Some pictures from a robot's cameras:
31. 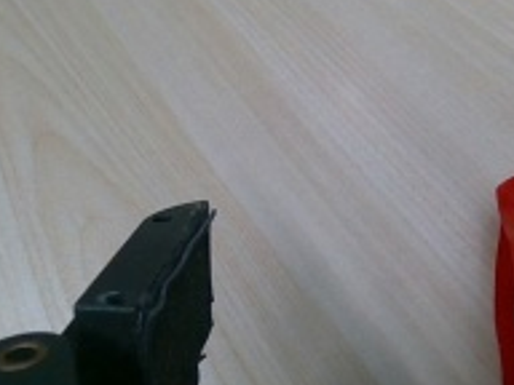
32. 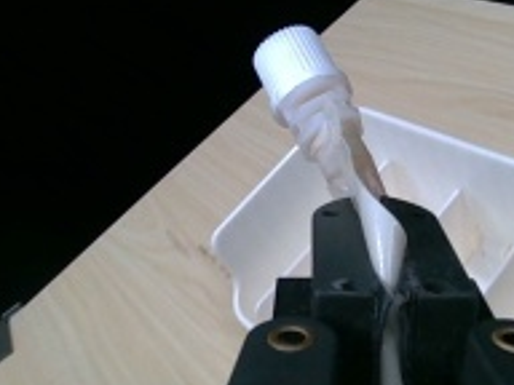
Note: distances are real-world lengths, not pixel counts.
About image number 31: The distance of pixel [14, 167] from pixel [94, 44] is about 5 cm.
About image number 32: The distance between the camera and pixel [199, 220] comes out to 50 cm.
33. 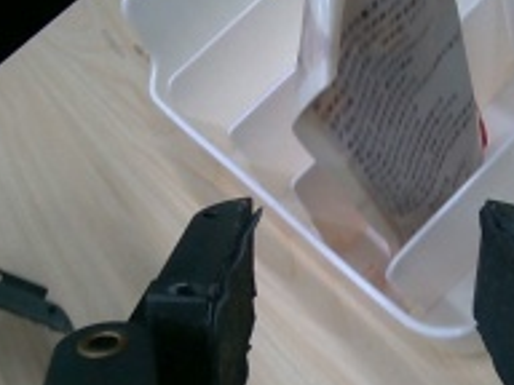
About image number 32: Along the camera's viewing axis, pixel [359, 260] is 9 cm out.
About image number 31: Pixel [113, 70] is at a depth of 19 cm.
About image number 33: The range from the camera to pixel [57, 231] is 37 cm.
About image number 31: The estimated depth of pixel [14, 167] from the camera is 18 cm.
